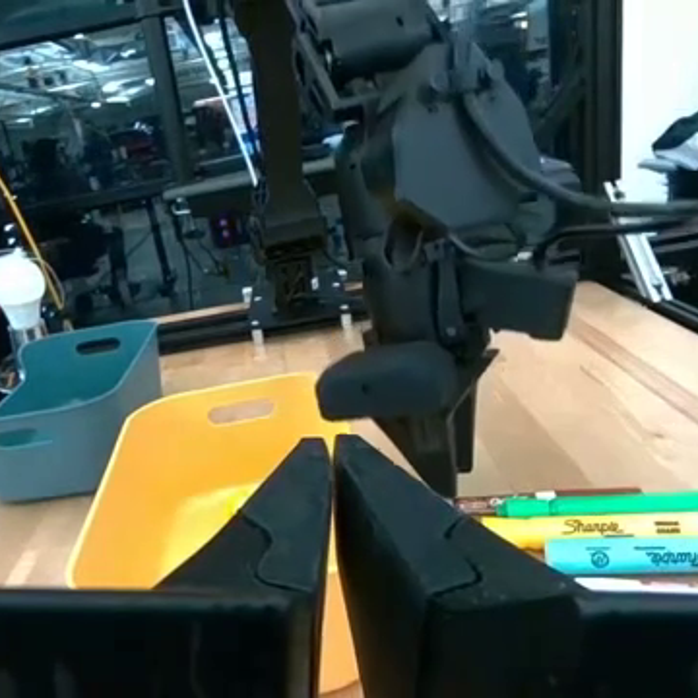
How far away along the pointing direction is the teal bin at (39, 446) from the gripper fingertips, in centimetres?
31.4 centimetres

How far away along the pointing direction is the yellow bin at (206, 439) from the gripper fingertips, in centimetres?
29.6 centimetres

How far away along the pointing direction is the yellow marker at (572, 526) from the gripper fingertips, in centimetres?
18.5 centimetres

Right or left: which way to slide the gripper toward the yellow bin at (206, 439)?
Left

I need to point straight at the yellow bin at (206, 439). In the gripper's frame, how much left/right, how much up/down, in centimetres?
Left: 5.9 centimetres / down: 15.0 centimetres

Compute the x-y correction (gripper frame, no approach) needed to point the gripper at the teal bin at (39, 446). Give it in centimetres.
Left: 18.5 centimetres / down: 16.6 centimetres

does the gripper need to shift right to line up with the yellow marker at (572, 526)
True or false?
True

